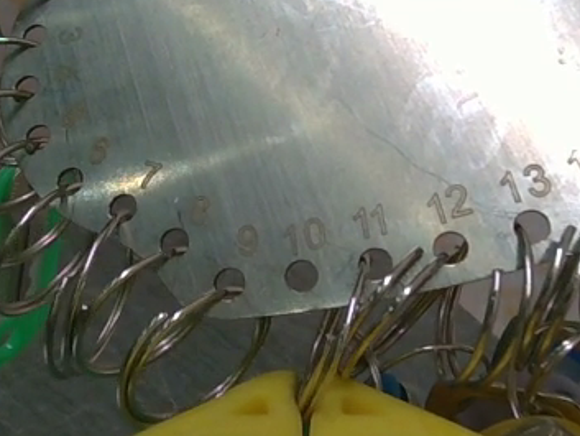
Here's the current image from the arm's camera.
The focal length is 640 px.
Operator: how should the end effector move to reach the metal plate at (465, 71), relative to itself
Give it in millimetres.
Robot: 20 millimeters to the right / 46 millimeters up / 14 millimeters forward
